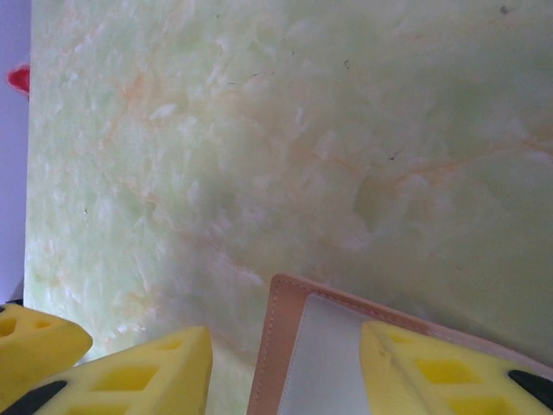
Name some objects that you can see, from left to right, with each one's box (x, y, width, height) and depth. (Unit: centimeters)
- red object: [6, 63, 24, 35]; 44.8 cm
- brown leather tray: [247, 274, 306, 141]; 15.6 cm

